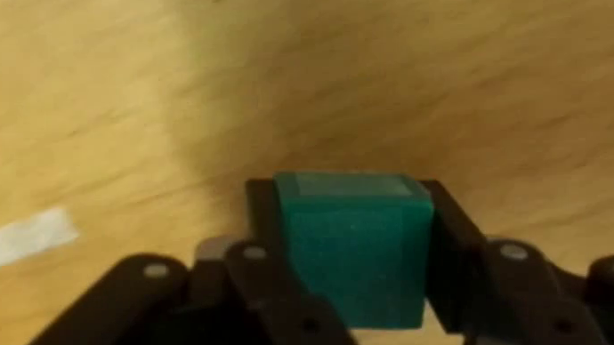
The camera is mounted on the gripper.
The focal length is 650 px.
(1) Hey, which is nearer the camera, point x=263, y=290 or the small white strip at x=20, y=238?
Solution: point x=263, y=290
(2) Depth of the green block at x=359, y=263 from the viewer?
Solution: around 14.9 centimetres
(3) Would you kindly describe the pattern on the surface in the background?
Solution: It has blurry, darker streaks that look like wood grain.
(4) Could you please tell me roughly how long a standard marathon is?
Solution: About 42 kilometres
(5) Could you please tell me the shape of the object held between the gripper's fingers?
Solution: It is shaped like a cube or a boxy block.
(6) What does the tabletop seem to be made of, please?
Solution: It seems to be made of wood.
